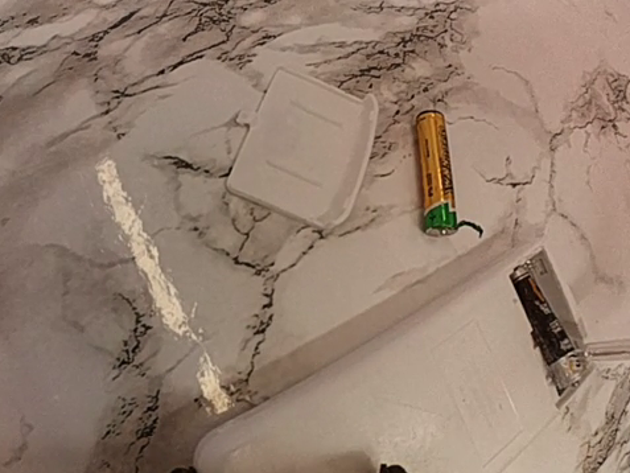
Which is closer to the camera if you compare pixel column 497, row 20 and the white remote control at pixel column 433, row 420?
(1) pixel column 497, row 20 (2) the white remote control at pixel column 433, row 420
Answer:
(2)
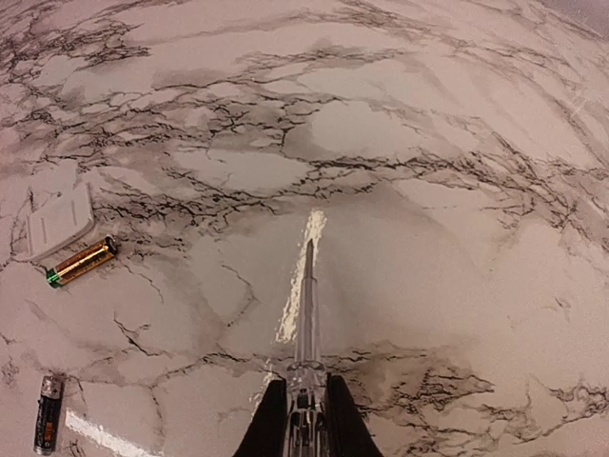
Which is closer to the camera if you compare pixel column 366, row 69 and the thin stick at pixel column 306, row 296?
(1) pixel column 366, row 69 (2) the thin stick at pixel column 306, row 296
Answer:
(2)
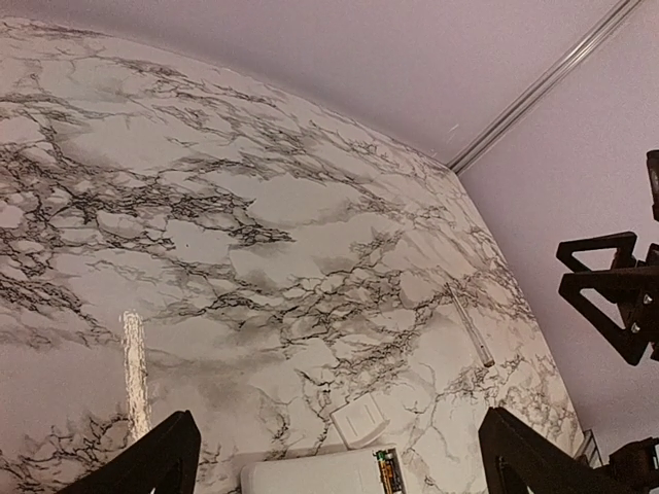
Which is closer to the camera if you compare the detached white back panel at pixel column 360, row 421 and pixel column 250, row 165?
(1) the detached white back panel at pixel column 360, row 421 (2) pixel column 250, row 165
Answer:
(1)
